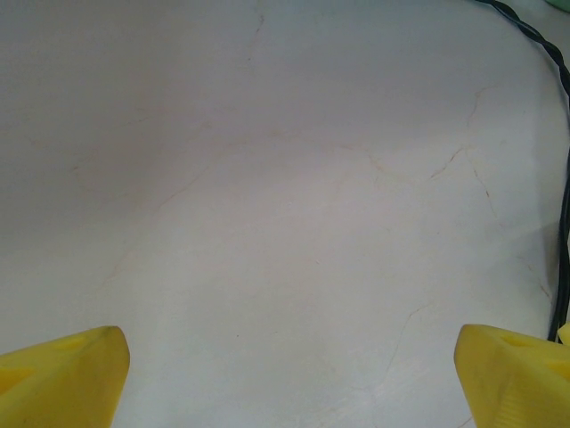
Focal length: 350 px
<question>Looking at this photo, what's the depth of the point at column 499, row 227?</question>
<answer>approximately 23 cm</answer>
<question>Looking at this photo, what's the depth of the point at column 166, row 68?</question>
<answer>approximately 20 cm</answer>
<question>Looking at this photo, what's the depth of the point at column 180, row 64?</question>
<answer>approximately 20 cm</answer>
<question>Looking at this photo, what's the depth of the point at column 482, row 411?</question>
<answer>approximately 8 cm</answer>
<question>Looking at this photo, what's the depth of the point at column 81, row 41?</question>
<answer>approximately 19 cm</answer>
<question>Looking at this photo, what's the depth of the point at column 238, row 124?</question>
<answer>approximately 20 cm</answer>
